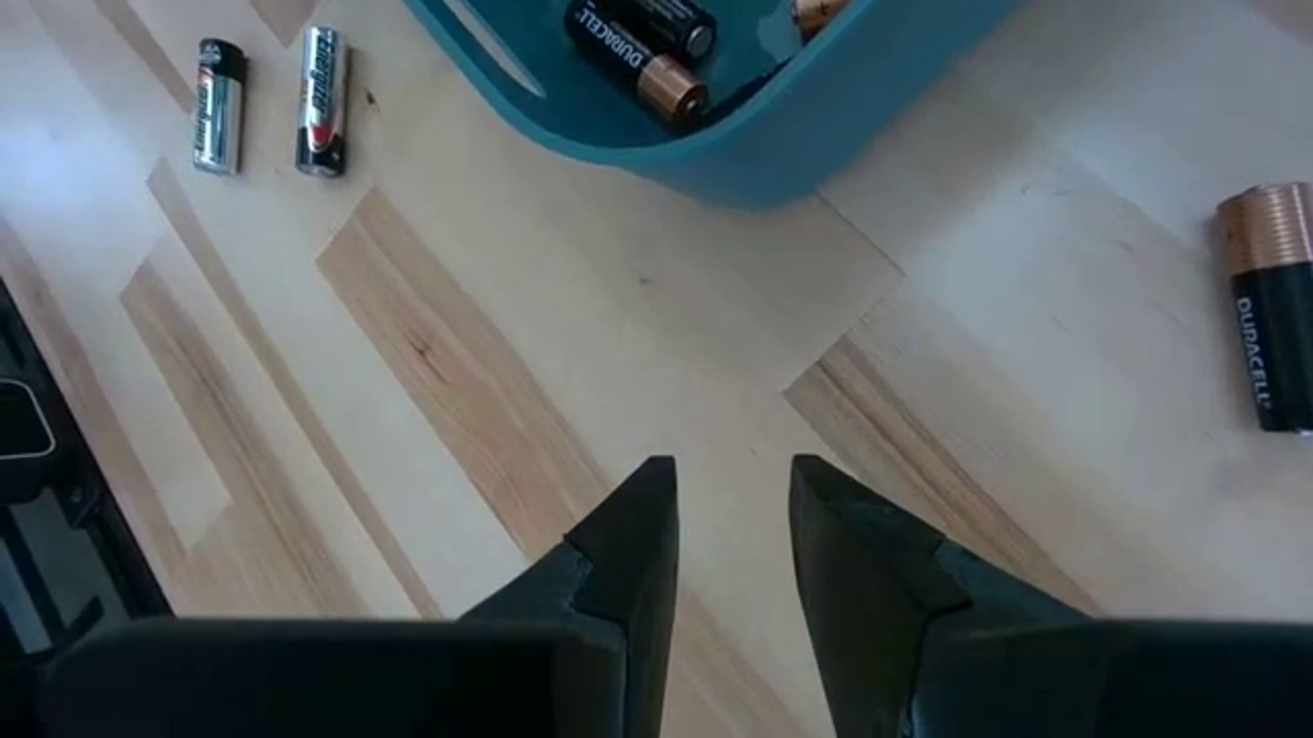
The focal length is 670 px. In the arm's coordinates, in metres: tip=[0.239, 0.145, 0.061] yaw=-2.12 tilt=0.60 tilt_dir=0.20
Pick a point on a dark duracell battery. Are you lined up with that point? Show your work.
Dark duracell battery: pixel (1264, 216)
Going straight down, the gripper lands at: (813, 463)
Error right in the image ~ 0.091 m
Error up in the image ~ 0.051 m
Image right, in the arm's axes = (cos(yaw), sin(yaw)) = (cos(-2.12), sin(-2.12)) = (-0.522, -0.853)
Image up, in the arm's axes = (-sin(yaw), cos(yaw)) = (0.853, -0.522)
Move = error right * image right + error up * image up = 0.091 * (-0.522, -0.853) + 0.051 * (0.853, -0.522) = (-0.004, -0.104) m
Goal = tip + move = (0.239, 0.145) + (-0.004, -0.104) = (0.235, 0.041) m
Distance to move = sqrt((-0.004)**2 + (-0.104)**2) = 0.104 m
Lined up (within 0.02 m)? 0.104 >= 0.02, so no
